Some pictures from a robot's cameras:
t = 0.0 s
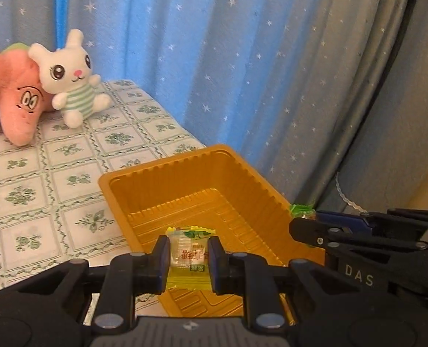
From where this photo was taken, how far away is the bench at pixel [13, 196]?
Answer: 34 cm.
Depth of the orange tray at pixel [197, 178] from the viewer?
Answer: 43 cm.
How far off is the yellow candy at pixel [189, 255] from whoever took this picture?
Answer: 14 cm.
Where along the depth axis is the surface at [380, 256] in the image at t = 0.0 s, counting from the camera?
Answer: 12 cm.
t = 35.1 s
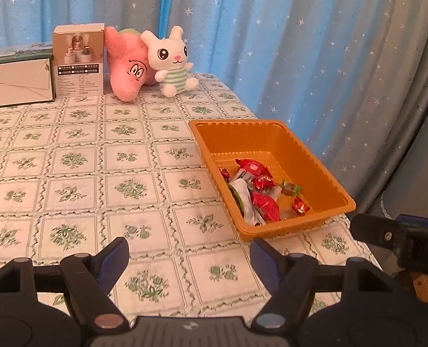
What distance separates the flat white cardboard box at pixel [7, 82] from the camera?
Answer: 53 cm.
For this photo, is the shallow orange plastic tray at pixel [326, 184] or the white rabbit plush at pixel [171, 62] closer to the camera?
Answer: The shallow orange plastic tray.
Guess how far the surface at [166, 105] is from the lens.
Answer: 68 cm.
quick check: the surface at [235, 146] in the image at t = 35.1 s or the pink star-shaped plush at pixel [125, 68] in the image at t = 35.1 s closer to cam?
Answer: The surface at [235, 146] in the image at t = 35.1 s.
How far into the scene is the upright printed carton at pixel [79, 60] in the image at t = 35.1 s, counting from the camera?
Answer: 60 cm.
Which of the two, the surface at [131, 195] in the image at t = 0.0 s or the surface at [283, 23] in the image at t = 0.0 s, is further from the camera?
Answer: The surface at [283, 23] in the image at t = 0.0 s.
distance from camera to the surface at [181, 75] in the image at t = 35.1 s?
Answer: 71 cm.
